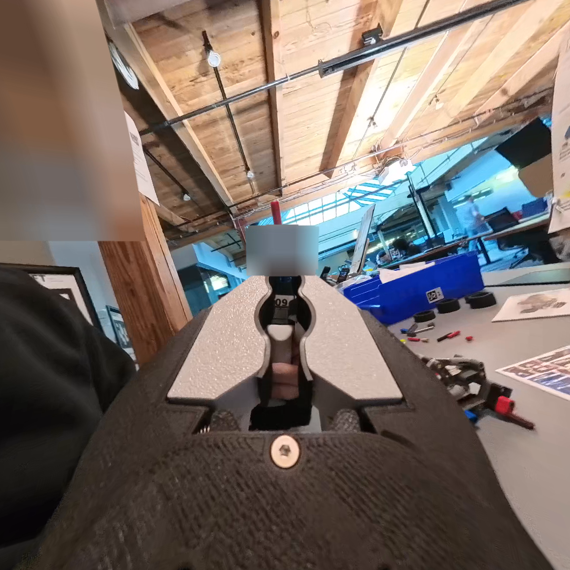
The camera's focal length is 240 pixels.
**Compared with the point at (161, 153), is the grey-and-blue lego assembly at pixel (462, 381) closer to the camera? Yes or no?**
Yes.

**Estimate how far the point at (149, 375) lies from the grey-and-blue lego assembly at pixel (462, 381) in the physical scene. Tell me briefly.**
10.0 inches or so.

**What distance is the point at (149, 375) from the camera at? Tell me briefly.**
I'd say 2.7 inches.

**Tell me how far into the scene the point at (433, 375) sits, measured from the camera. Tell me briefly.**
2.7 inches.

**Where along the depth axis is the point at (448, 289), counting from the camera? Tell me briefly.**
About 23.8 inches.

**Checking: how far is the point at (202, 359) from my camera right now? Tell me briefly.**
Maybe 2.9 inches.

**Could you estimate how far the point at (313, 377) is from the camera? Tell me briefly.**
Depth: 2.7 inches.

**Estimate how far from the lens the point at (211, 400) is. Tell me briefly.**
The depth is 2.5 inches.

